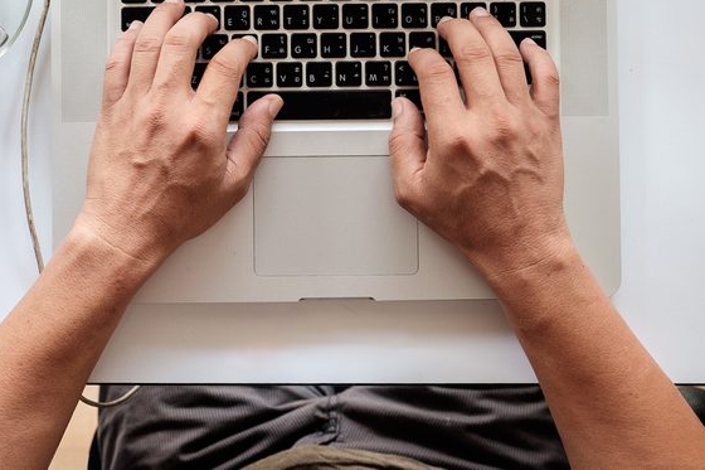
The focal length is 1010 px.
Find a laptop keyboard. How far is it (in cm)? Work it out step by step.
Location: (340, 18)
Edges: (125, 25), (544, 14)
Size in pixels = sqrt((544 - 125)^2 + (25 - 14)^2) = 419 px
Actual size: about 26.8 cm
Distance from the camera = focal length * actual size / size in pixels = 1010 * 26.8 / 419 = 64.6 cm
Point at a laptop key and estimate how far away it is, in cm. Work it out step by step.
Location: (331, 105)
Edges: (247, 101), (389, 106)
Size in pixels = sqrt((389 - 247)^2 + (106 - 101)^2) = 142 px
Actual size: about 9.1 cm
Distance from the camera = focal length * actual size / size in pixels = 1010 * 9.1 / 142 = 64.7 cm
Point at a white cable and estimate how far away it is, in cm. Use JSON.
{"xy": [24, 139], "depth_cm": 67.0}
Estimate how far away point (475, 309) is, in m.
0.658
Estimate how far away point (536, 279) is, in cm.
61.7
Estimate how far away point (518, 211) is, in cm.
61.9
